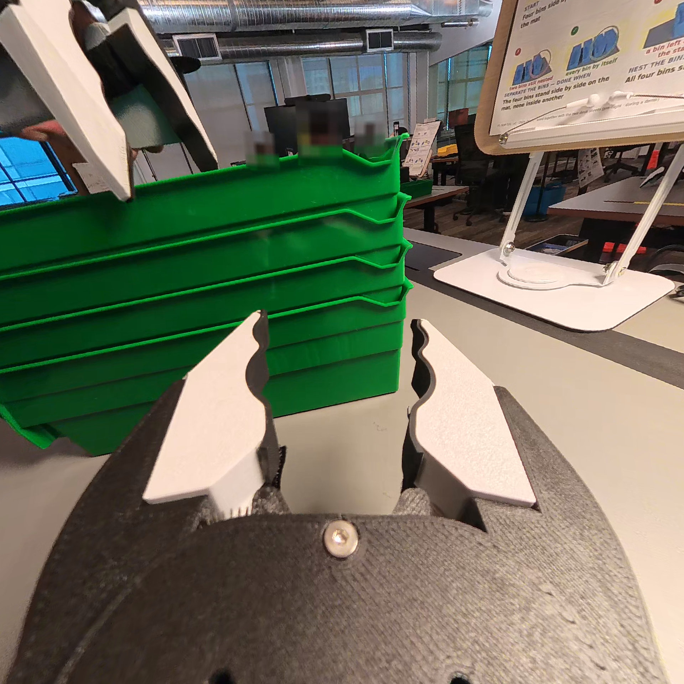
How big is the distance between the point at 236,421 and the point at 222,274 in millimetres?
114

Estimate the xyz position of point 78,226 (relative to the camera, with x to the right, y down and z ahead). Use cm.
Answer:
(-13.3, -5.9, 14.5)

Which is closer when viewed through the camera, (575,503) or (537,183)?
(575,503)

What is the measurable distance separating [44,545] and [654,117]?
575 millimetres

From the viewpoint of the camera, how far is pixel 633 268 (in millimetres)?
1459

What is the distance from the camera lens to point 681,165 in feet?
0.90

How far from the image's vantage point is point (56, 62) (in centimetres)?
11.3

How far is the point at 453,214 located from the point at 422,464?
15.104ft

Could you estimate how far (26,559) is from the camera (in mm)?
180

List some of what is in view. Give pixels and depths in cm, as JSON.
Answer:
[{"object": "instruction board", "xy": [554, 285], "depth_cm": 34.6}]

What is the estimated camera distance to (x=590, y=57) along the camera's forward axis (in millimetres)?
296

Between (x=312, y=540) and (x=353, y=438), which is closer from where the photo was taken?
(x=312, y=540)

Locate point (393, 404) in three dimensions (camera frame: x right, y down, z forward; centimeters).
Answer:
(4.3, 5.2, 23.9)

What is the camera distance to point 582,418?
0.662 ft

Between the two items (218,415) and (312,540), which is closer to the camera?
(312,540)

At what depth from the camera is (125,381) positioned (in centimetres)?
19.3

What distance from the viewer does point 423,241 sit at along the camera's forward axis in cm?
59.0

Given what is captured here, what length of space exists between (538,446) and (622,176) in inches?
226.54
